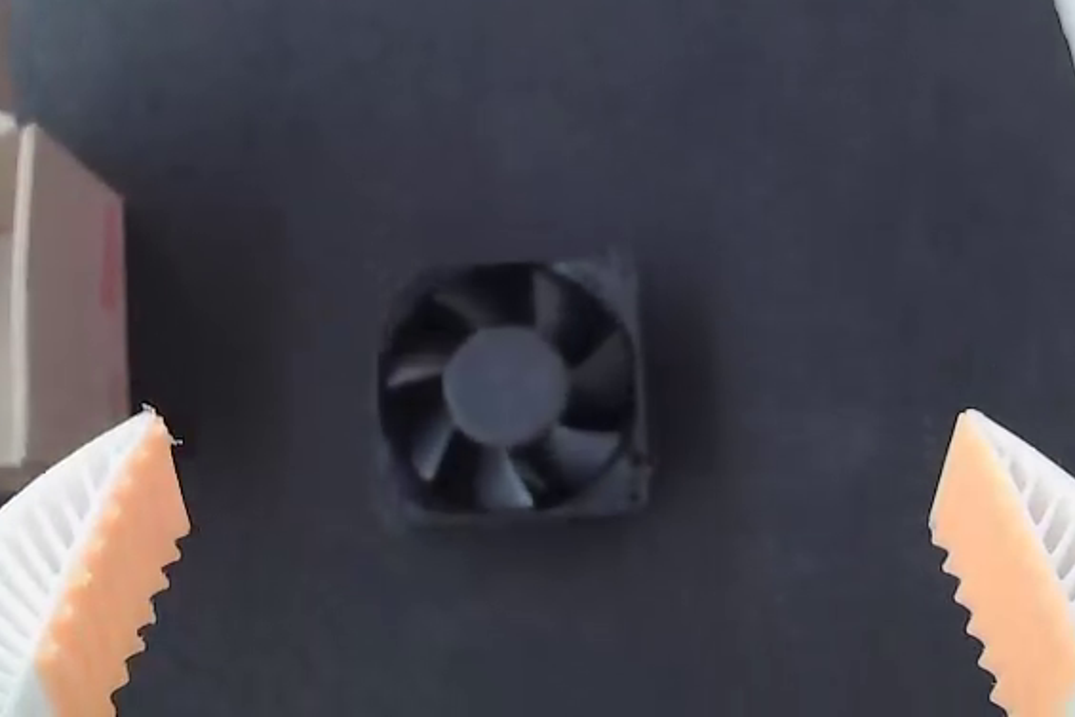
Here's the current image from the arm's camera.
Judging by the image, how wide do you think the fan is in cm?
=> 9.0 centimeters.
